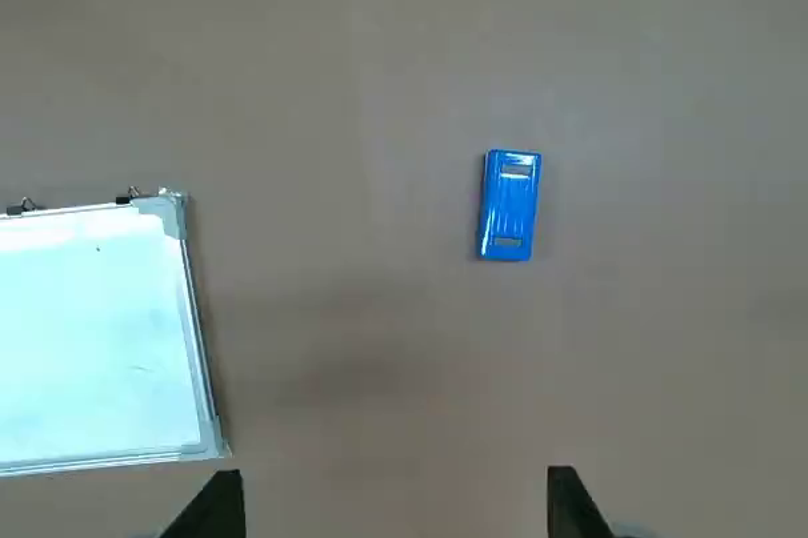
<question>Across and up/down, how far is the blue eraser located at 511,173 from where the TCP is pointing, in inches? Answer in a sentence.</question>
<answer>Getting the TCP in line with the blue eraser located at 511,173 takes 3.5 inches to the right and 5.0 inches up.</answer>
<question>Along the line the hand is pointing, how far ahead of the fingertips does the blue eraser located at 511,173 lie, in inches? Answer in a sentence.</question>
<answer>Looking down the gripper's axis, the fingertips are behind the blue eraser located at 511,173 by 14.7 inches.</answer>
